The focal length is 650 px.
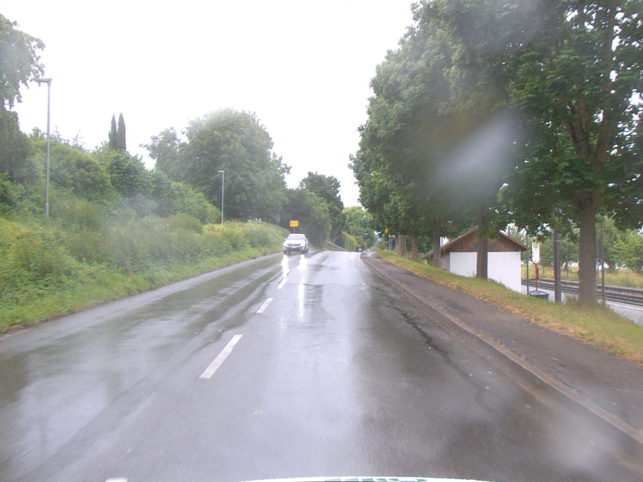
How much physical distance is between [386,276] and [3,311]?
53.2 feet

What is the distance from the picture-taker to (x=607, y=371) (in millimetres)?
7022

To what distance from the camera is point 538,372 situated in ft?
23.4

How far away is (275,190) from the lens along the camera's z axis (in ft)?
246

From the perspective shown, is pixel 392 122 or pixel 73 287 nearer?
pixel 73 287

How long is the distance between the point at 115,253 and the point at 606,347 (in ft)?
47.2

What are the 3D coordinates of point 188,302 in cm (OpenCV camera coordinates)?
(-550, 241, 2702)

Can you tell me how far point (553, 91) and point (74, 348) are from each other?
13.2 m

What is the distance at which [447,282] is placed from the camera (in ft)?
66.2

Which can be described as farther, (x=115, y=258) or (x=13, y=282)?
(x=115, y=258)

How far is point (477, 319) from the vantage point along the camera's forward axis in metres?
11.7

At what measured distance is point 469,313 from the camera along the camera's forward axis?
1241 cm

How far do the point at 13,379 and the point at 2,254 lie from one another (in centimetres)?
259

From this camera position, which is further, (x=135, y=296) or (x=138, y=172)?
(x=138, y=172)

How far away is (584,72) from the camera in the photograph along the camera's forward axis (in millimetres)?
12094

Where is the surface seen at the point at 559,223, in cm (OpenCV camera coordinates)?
(732, -50, 1975)

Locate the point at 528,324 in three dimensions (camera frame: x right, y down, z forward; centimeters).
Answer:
(346, 134, 1077)

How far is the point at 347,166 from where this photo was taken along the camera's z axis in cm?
5357

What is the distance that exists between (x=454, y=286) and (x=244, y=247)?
25.6 m

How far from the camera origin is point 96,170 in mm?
39596

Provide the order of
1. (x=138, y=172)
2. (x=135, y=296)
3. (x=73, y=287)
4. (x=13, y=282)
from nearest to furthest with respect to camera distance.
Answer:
(x=13, y=282)
(x=73, y=287)
(x=135, y=296)
(x=138, y=172)

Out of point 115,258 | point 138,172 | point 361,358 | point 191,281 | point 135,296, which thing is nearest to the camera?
point 361,358

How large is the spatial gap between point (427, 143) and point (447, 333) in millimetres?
12735
